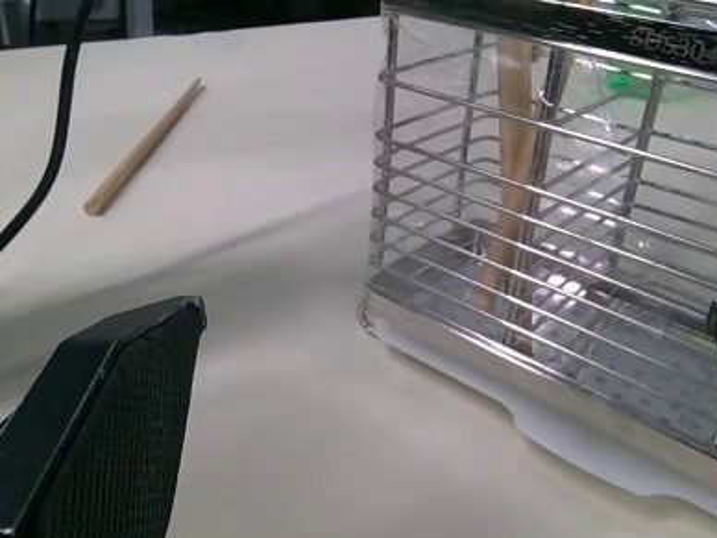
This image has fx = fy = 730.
Relative to the camera, the spot at pixel x=340, y=330 sits at a depth of 0.311m.
The distance from the spot at pixel x=302, y=239 to the spot at pixel x=551, y=477 is 0.190m.
When the spot at pixel x=455, y=257 and the spot at pixel x=244, y=335 are compared by distance to the camera, the closer is the spot at pixel x=455, y=257.
